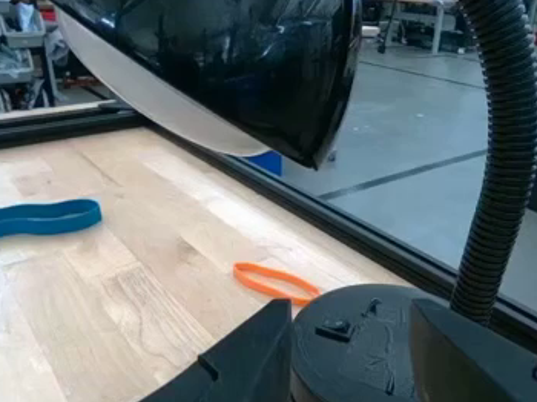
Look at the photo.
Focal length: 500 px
The black lamp at <214, 36> lies ahead of the gripper tips, along the gripper axis, by 69 mm.
In the left-right direction, the black lamp at <214, 36> is displaced from the claw by 37 mm to the left.
